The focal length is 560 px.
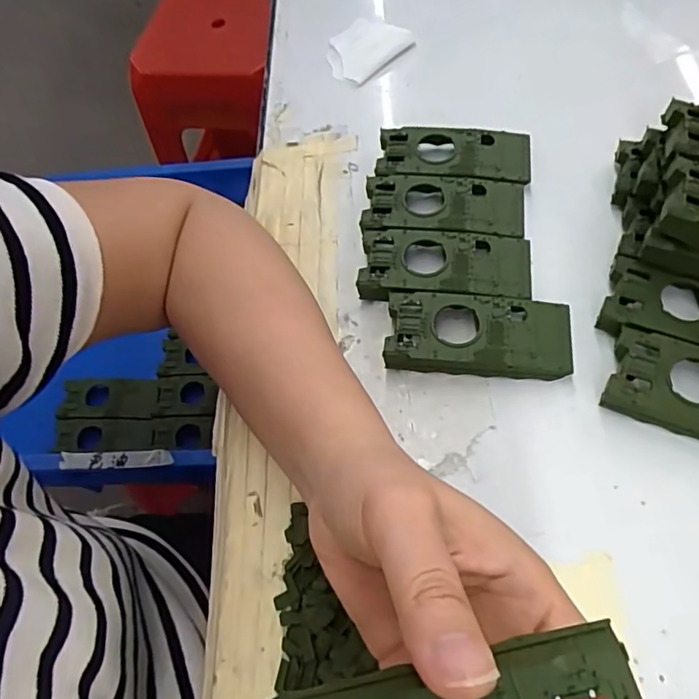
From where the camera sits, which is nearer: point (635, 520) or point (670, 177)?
point (635, 520)

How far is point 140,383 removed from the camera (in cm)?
60.4

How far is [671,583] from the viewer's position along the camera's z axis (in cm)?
26.7

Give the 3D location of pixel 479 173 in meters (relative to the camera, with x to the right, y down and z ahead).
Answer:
(0.088, -0.120, 0.382)

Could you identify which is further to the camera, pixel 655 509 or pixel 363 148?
pixel 363 148

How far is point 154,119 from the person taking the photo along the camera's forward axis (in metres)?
1.044

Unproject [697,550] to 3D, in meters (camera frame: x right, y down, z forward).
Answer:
(0.168, 0.097, 0.272)

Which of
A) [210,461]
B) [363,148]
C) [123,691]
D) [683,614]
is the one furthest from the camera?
[210,461]

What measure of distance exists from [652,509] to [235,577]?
0.216m

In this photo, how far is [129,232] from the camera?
1.030 feet

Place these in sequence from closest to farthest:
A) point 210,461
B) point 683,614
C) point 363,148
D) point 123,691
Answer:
point 683,614 → point 123,691 → point 363,148 → point 210,461

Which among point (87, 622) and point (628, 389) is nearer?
point (87, 622)

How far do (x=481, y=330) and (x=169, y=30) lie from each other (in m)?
0.934

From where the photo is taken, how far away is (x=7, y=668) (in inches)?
9.05

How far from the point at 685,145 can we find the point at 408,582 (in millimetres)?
290

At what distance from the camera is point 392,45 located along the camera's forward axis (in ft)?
1.557

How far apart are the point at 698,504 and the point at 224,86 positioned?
0.900 meters

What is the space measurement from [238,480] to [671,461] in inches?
9.10

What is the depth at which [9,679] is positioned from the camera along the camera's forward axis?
23.0 centimetres

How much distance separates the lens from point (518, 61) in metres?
0.515

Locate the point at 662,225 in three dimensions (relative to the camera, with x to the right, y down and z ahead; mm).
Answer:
(167, -66, 300)

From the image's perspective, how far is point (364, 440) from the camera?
0.231 metres

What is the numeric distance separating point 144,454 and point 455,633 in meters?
0.424
